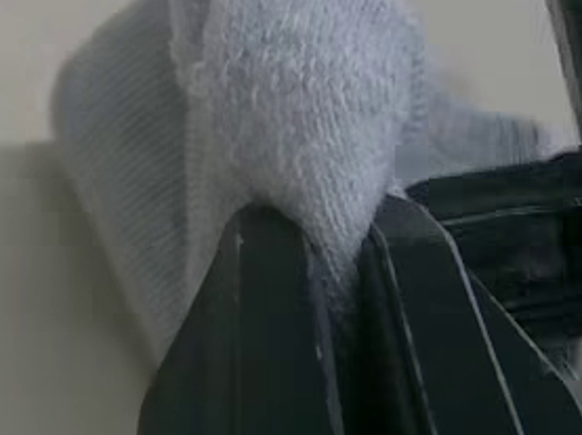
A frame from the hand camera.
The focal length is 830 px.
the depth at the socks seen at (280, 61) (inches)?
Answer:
Its depth is about 3.4 in.
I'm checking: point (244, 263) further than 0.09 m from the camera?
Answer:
No
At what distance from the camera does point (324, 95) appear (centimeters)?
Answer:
Its depth is about 8.5 cm.
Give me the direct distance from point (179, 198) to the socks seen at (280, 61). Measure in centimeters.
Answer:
Approximately 4.2 cm.
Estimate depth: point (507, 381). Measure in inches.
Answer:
Estimated at 2.6 in.
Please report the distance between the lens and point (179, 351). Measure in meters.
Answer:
It's 0.070 m away.
